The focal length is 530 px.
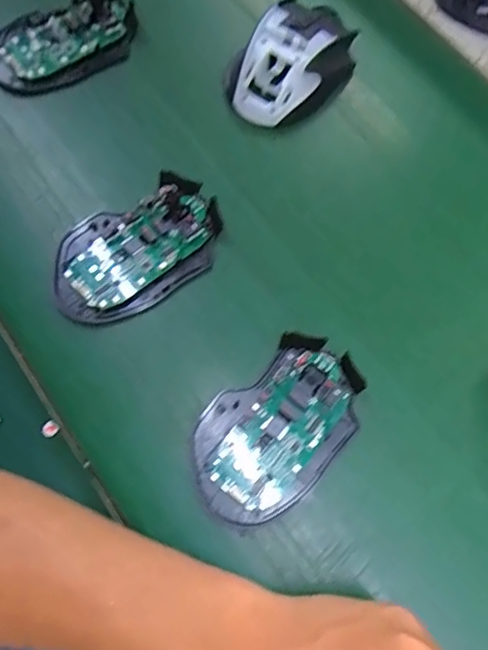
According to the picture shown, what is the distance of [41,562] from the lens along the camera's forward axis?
0.237 meters

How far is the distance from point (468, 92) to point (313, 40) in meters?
0.131

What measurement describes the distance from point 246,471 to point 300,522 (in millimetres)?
41

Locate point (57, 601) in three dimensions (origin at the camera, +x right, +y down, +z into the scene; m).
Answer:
(-0.081, 0.120, 0.231)

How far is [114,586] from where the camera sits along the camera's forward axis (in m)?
0.239

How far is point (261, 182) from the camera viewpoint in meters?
0.376

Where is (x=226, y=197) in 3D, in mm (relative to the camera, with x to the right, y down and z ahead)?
(-12, -86, 362)

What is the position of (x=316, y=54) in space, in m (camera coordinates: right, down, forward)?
(0.052, -0.194, 0.385)

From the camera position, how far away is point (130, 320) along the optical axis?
1.104 ft

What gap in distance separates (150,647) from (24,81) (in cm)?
37.4

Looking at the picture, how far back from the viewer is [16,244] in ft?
1.902

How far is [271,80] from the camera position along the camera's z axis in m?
0.393

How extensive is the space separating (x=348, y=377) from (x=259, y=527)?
0.100 meters

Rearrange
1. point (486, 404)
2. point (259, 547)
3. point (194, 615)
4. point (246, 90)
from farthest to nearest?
point (246, 90) > point (486, 404) > point (259, 547) > point (194, 615)

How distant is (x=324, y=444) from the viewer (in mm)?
309

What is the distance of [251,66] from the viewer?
15.12 inches

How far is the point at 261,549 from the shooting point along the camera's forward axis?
0.291m

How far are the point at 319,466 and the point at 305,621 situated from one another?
9.1 cm

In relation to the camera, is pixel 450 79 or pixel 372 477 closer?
pixel 372 477

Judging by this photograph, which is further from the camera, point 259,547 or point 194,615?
point 259,547

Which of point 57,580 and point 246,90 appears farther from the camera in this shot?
point 246,90

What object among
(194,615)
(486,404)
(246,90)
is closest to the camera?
(194,615)

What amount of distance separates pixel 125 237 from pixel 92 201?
4.2cm
